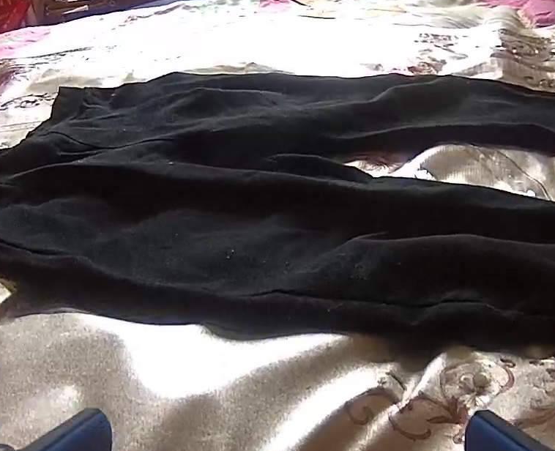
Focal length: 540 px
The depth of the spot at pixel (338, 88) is 0.628 metres.
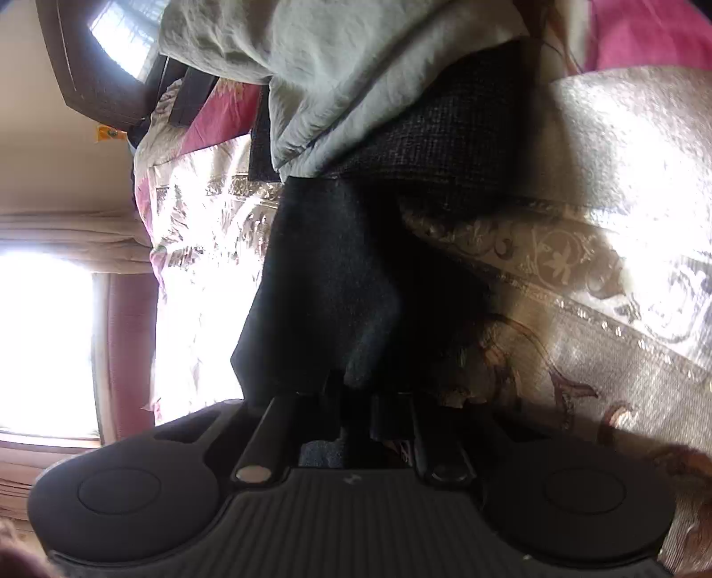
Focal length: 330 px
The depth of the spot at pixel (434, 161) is 0.098 metres.
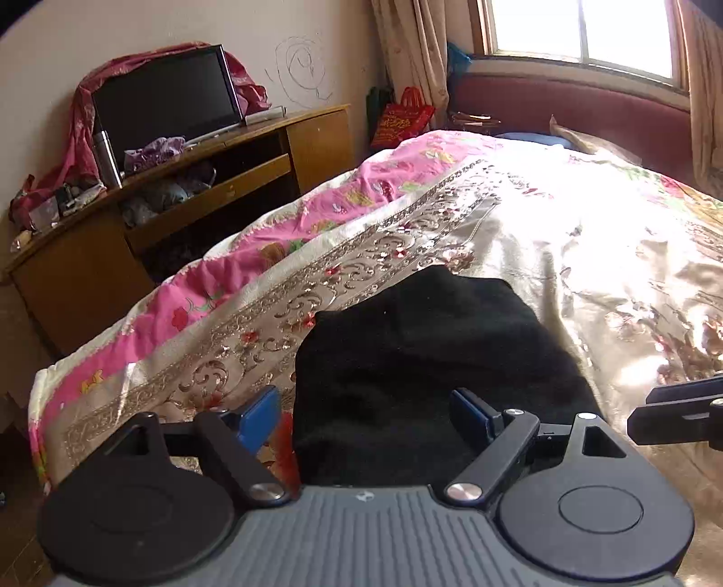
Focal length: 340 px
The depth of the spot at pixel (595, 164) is 0.780 metres.
